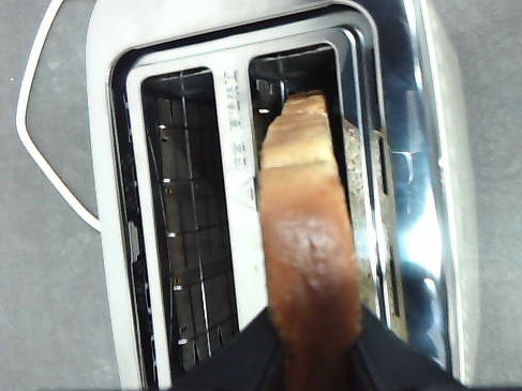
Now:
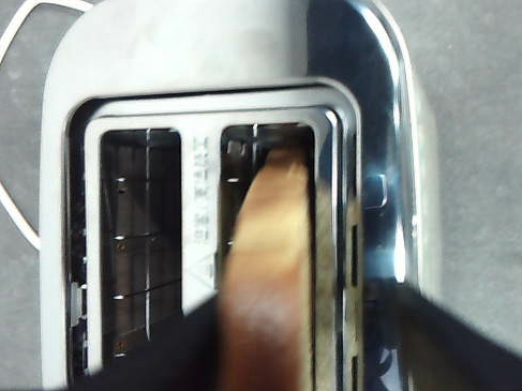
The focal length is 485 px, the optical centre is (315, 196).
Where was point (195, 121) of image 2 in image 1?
[223, 57]
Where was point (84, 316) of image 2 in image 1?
[142, 254]
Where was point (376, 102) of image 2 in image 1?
[390, 13]
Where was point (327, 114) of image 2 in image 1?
[344, 32]
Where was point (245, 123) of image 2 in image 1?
[270, 53]
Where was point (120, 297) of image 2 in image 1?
[173, 235]
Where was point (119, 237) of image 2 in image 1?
[166, 180]
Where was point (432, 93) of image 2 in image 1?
[452, 32]
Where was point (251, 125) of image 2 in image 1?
[275, 55]
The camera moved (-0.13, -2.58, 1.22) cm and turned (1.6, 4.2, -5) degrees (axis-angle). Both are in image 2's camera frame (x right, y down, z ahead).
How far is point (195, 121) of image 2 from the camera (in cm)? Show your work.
In image 1: (223, 57)
Lens distortion: small
Corrected for the turn = (223, 57) rotated by (-1.6, -4.2, 5) degrees = (199, 60)
Shift in y = 60 − 121 = -61 px
Pixels from centre = 60 − 196 = -136 px
Depth = (focal length × move down − pixels from centre × move ahead) ÷ shift = (485 × (-2.58) − (-136) × 1.22) ÷ (-61) = (-1251.3 − (-165.92)) ÷ (-61) = -1085.38 ÷ (-61) = 17.8 cm
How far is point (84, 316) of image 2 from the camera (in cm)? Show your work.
In image 1: (142, 254)
Lens distortion: small
Corrected for the turn = (142, 254) rotated by (-1.6, -4.2, 5) degrees = (95, 252)
Shift in y = 252 − 316 = -64 px
Pixels from centre = 252 − 196 = 56 px
Depth = (focal length × move down − pixels from centre × move ahead) ÷ shift = (485 × (-2.58) − 56 × 1.22) ÷ (-64) = (-1251.3 − 68.32) ÷ (-64) = -1319.62 ÷ (-64) = 20.6 cm
